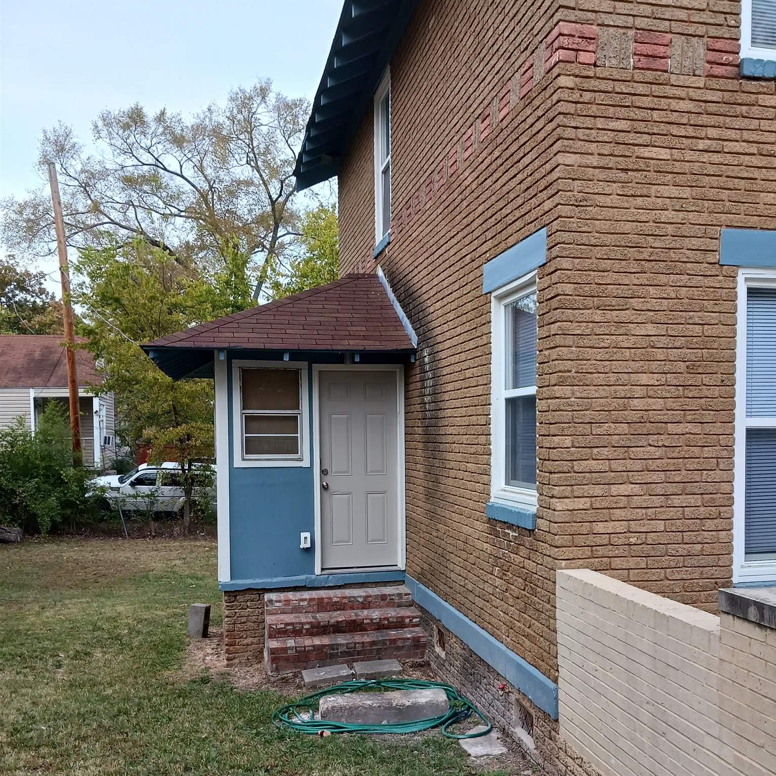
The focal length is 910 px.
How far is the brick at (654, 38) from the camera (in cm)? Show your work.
Endpoints: (634, 36), (670, 40)
Actual span: about 20.4 cm
Span in the image = sqrt((670 - 634)^2 + (40 - 36)^2) = 36 px
Depth = focal length * actual span / span in the image = 910 * 20.4 / 36 = 515.7 cm
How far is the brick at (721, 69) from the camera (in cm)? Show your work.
Endpoints: (704, 68), (739, 68)
Actual span: about 20.2 cm
Span in the image = 739 - 704 = 35 px
Depth = focal length * actual span / span in the image = 910 * 20.2 / 35 = 525.2 cm
